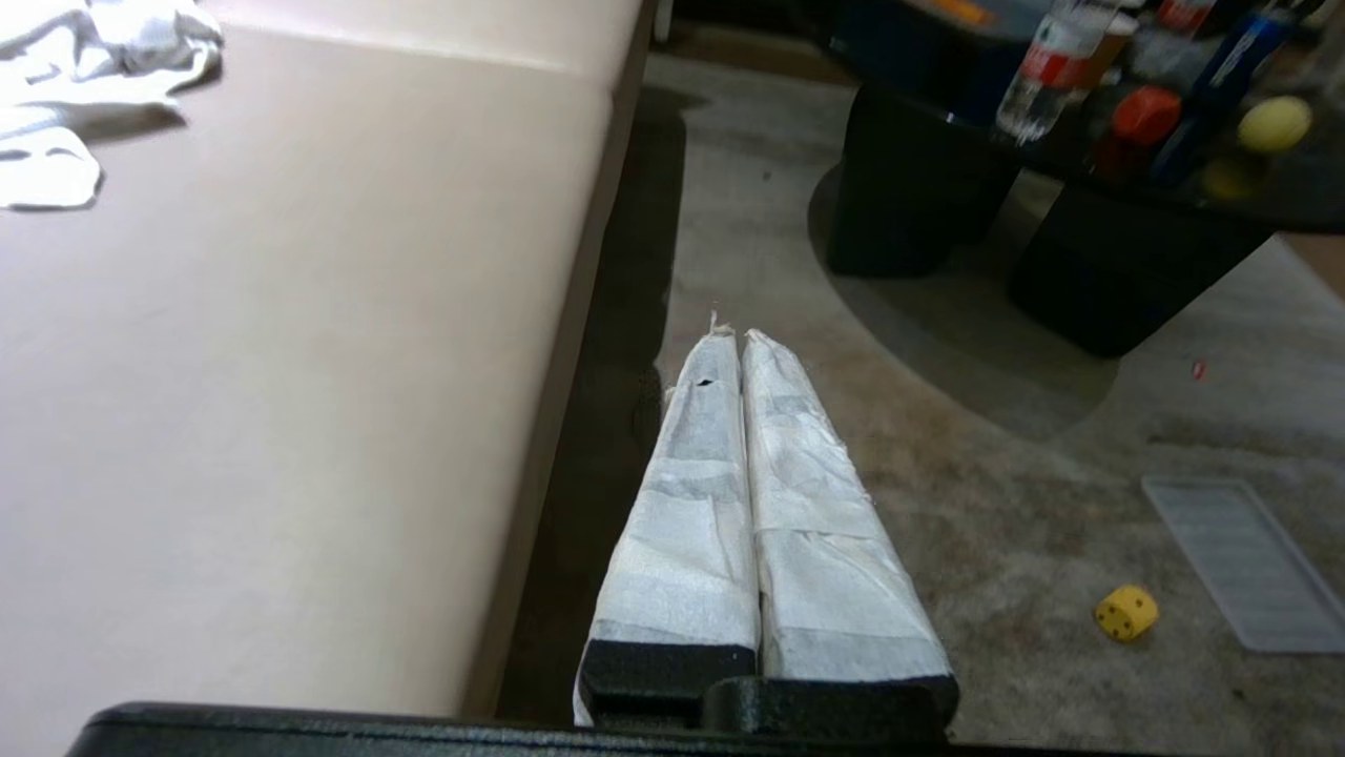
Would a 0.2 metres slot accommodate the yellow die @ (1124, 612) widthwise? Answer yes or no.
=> Yes
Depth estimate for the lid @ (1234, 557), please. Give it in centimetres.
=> 97.1 centimetres
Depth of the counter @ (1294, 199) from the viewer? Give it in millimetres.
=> 795 millimetres
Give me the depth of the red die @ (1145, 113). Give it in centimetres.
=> 81.6 centimetres
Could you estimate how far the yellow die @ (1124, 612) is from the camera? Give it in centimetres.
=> 83.1 centimetres
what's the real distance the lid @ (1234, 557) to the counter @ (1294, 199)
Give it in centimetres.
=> 50.5 centimetres
